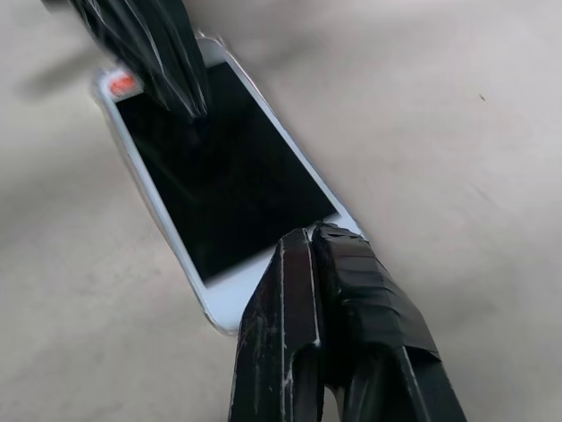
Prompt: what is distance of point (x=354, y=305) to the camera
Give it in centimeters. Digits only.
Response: 6.0

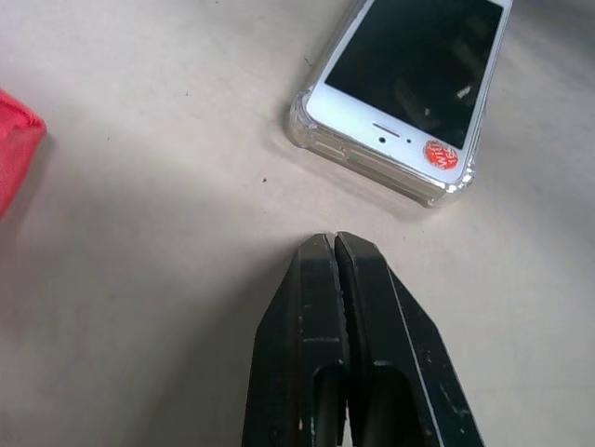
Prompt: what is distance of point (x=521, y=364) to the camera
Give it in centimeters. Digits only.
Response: 10.5

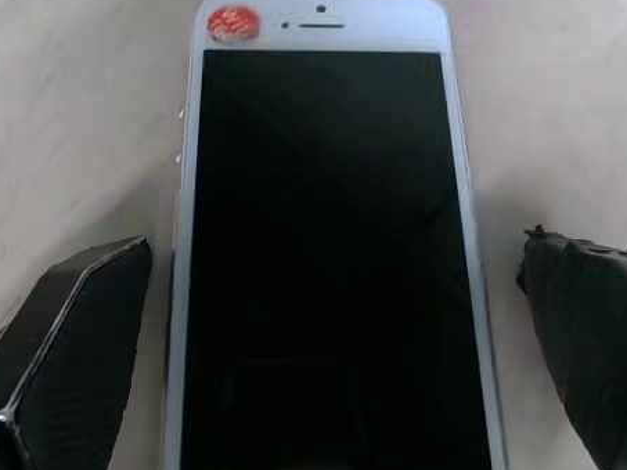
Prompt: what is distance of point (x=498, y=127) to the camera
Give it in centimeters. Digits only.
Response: 11.7

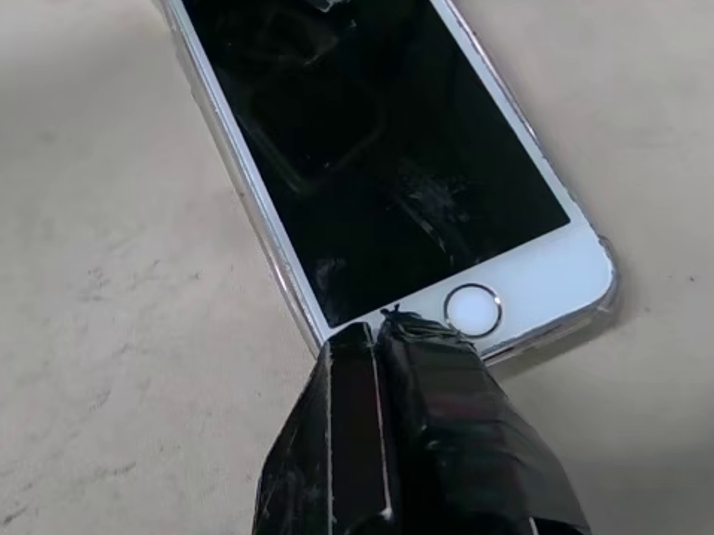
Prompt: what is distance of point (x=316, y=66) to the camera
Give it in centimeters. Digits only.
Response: 12.6

